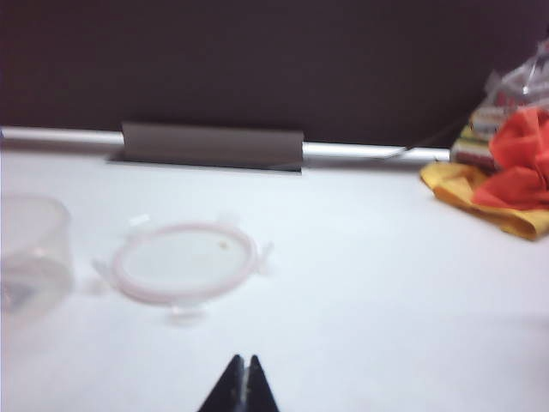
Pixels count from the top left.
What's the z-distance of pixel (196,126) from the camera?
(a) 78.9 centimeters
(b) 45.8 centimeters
a
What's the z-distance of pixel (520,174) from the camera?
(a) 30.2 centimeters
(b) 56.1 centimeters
b
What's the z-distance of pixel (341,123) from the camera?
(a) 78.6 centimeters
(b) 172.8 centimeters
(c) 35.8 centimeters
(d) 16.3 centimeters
a
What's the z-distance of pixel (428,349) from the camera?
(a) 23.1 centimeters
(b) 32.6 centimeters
b
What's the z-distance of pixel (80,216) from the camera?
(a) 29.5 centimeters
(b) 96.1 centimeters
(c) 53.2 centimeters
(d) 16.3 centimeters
c
